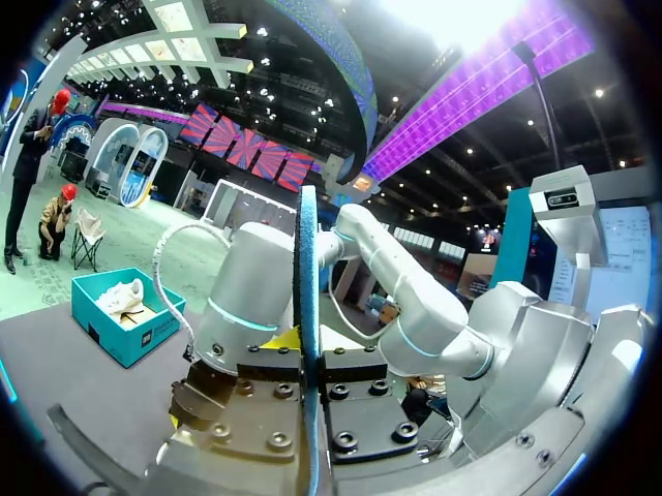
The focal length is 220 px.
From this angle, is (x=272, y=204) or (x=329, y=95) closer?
(x=329, y=95)

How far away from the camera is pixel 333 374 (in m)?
0.078

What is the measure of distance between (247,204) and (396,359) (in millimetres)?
7245

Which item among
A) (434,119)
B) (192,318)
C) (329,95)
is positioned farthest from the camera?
(329,95)

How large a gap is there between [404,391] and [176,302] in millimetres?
2799

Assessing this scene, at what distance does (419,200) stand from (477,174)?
2520mm

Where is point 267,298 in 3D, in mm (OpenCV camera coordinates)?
(-61, 57, 234)

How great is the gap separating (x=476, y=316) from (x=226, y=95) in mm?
7886

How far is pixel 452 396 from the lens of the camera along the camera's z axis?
1.347 feet

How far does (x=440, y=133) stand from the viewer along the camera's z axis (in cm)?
373.3

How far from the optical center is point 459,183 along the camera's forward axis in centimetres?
559.7

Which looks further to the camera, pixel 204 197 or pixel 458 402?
pixel 204 197

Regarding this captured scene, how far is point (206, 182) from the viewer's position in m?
6.790

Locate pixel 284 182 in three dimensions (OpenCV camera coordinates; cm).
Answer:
(-123.3, -216.0, 701.2)

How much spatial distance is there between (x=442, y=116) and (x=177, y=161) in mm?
8139

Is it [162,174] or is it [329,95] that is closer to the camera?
[329,95]

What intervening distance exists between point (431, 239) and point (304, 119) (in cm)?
565.5

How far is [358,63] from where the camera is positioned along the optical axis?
2.988 metres

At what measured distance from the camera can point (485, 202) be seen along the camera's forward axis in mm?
5561

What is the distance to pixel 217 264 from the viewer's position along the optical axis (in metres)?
4.688

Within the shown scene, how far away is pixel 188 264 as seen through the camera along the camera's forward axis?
3.785m

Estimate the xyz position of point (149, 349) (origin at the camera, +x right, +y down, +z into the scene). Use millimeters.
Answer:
(-551, 328, 478)

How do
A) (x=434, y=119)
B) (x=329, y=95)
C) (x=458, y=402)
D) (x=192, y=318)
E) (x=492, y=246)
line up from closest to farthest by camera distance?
(x=458, y=402)
(x=192, y=318)
(x=434, y=119)
(x=329, y=95)
(x=492, y=246)
